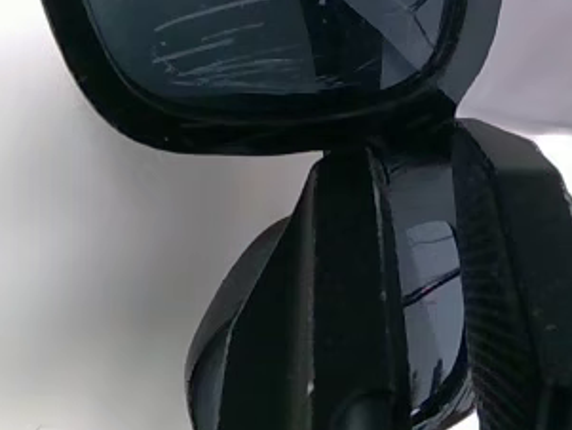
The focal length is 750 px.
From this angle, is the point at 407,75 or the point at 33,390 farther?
the point at 33,390

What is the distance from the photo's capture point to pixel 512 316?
0.213 feet

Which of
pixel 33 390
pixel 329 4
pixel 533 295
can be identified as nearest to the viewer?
pixel 533 295

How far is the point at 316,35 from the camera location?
0.09 meters

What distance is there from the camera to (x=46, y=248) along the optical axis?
0.13 metres

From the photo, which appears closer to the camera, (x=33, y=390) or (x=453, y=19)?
(x=453, y=19)

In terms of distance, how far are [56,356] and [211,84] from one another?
0.07 m

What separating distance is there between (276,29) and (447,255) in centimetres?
3.8

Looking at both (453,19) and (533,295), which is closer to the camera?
(533,295)

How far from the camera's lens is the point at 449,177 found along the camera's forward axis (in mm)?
97

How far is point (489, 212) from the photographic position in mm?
73

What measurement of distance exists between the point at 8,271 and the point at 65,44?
5.3cm

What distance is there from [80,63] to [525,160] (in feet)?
0.17

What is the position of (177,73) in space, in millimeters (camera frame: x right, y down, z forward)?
(-13, -17, 86)

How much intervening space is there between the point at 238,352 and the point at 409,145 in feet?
0.13

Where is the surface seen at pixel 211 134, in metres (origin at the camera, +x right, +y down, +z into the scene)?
(-0.009, -0.010, 0.089)

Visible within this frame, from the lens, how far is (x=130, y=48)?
8.4 cm

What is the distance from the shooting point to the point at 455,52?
0.308 feet

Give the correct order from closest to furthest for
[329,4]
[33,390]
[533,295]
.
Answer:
[533,295] → [329,4] → [33,390]

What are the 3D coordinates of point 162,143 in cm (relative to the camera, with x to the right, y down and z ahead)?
(-1.5, -0.9, 9.0)

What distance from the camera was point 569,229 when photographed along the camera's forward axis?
0.229 feet

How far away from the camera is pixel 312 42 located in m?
0.09
